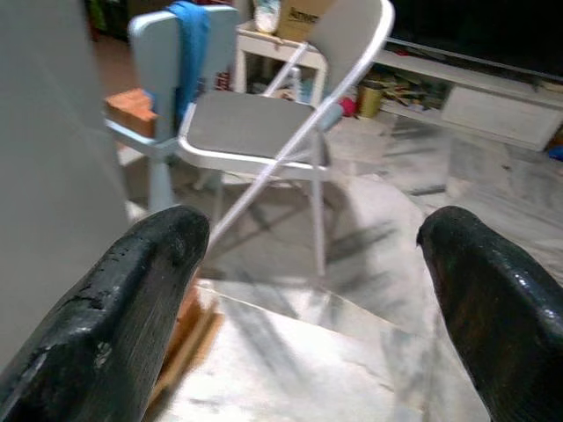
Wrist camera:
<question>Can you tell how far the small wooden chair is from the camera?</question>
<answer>No small wooden chair visible</answer>
<question>Give a pixel on the small blue chair, and its distance along the optical axis in cm.</question>
<answer>(171, 61), 87.9 centimetres</answer>
